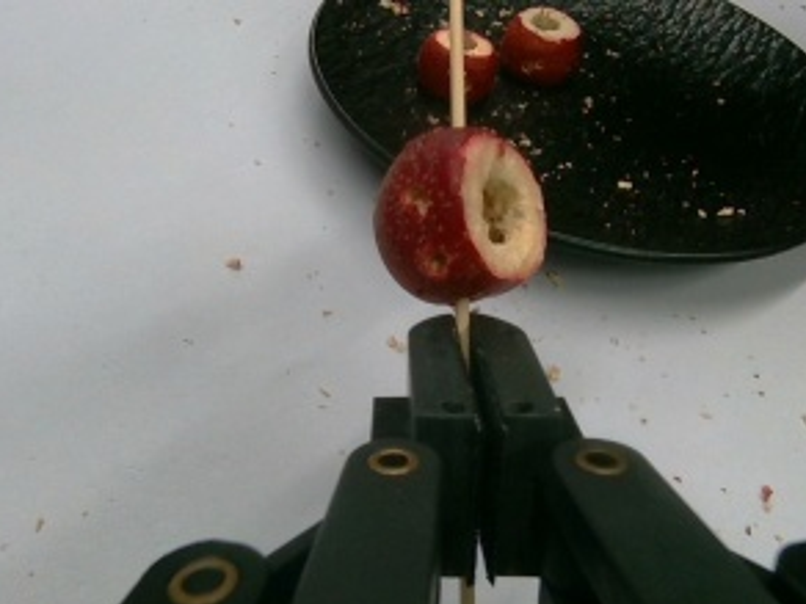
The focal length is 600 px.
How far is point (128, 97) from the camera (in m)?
0.221
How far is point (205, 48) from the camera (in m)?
0.245
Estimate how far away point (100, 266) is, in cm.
17.2
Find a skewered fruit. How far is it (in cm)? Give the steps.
Pixel: (459, 216)
Edge pixels: (376, 216), (545, 216)
Span in the image = 545 − 376 = 169 px
Real span ≈ 2.4 cm
Distance = focal length × real span / span in the image = 600 × 2.4 / 169 = 8.5 cm
